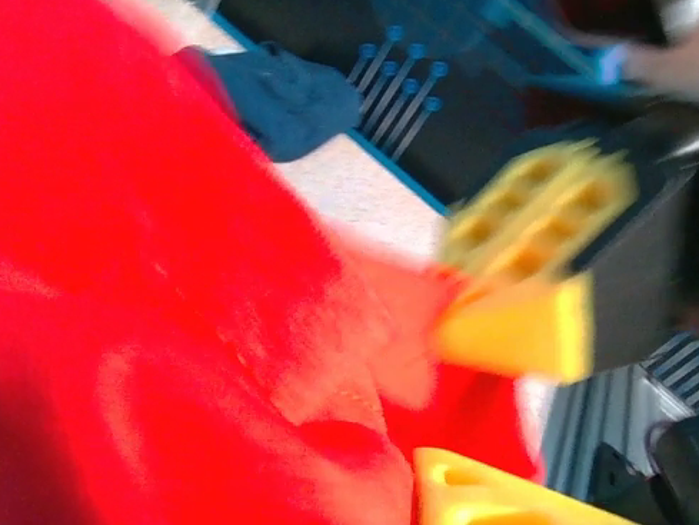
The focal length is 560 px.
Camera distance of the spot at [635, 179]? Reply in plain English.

About 5.2in from the camera.

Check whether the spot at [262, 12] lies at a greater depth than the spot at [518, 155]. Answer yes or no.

Yes.

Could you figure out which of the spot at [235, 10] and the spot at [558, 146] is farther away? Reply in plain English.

That would be the spot at [235, 10].

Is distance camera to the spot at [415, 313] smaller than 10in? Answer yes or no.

Yes.

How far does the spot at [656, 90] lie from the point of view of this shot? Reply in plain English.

About 6.3in from the camera.

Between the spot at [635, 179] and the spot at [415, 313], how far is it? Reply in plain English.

Roughly 2.5in.

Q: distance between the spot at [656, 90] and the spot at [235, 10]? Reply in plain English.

About 29.5in.

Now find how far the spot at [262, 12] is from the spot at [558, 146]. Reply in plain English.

Looks like 28.4in.

